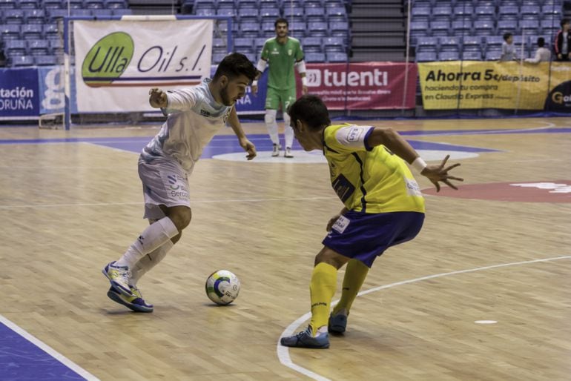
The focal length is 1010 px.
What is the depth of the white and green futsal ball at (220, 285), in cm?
675.0
